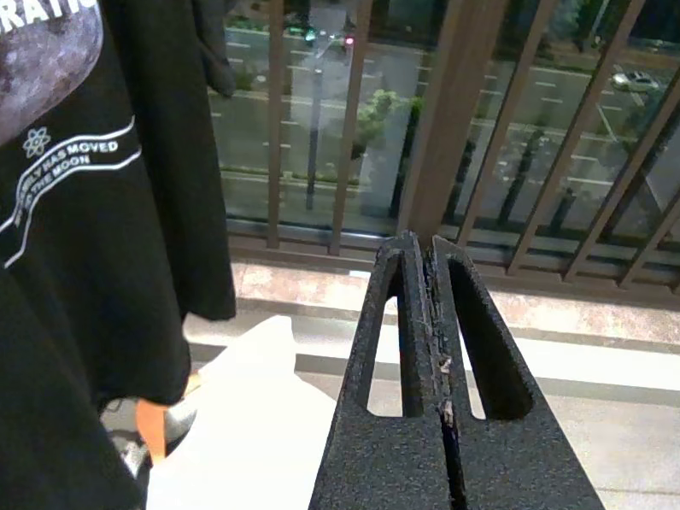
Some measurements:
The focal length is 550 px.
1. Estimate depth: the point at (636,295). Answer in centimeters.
Close to 117.7 cm.
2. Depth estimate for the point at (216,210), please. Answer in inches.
It's about 23.6 in away.
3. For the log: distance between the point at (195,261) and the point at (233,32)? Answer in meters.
Best guess: 0.449 m.
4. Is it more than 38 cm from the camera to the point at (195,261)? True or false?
true
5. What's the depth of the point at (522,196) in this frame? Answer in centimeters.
About 108.4 cm.
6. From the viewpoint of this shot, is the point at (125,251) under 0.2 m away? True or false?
false
